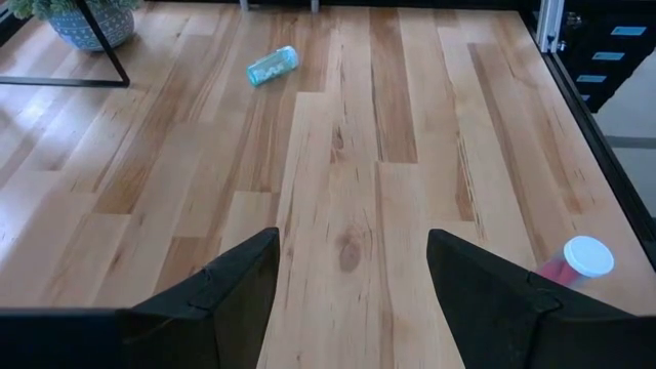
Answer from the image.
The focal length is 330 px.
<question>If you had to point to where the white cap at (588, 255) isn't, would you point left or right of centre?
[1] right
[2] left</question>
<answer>[2]</answer>
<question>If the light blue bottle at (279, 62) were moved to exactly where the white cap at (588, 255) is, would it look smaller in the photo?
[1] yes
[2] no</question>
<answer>[2]</answer>
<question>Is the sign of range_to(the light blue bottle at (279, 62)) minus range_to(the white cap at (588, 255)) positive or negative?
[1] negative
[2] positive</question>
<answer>[2]</answer>
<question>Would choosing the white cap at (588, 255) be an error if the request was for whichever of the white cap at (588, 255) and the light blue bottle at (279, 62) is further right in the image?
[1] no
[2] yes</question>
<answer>[1]</answer>
